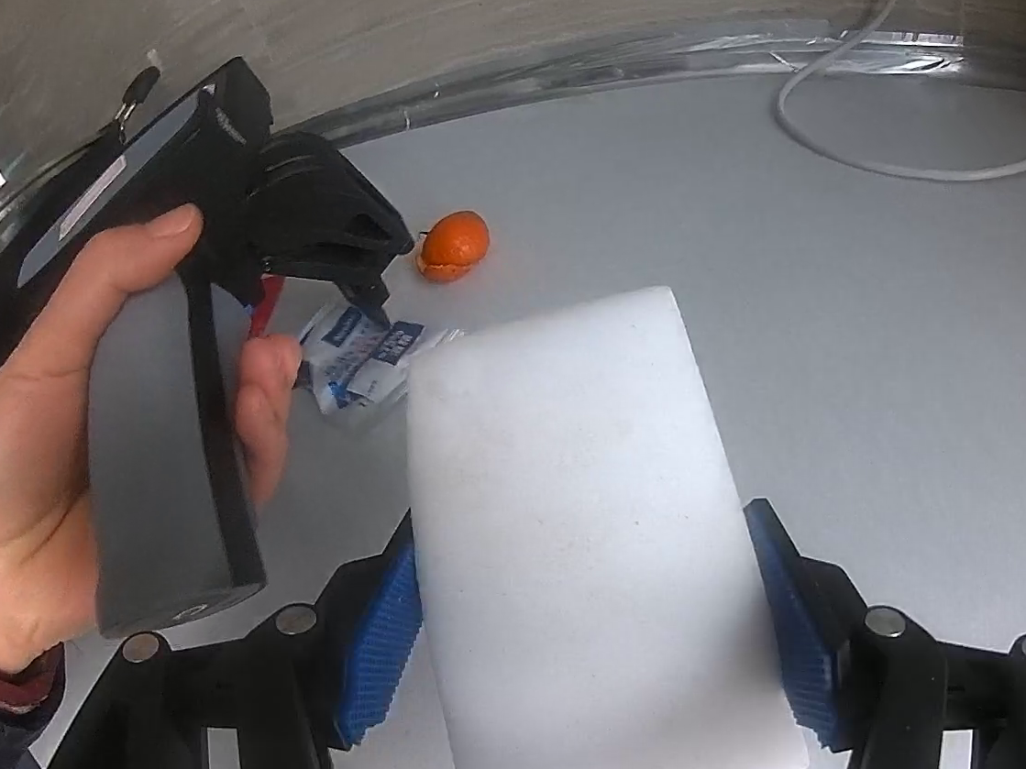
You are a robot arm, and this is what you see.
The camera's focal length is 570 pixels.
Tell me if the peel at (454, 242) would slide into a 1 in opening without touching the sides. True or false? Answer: False
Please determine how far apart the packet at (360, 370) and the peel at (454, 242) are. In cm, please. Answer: 8.1 cm
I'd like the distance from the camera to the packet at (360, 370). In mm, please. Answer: 255 mm
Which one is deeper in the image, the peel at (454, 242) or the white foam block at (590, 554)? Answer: The peel
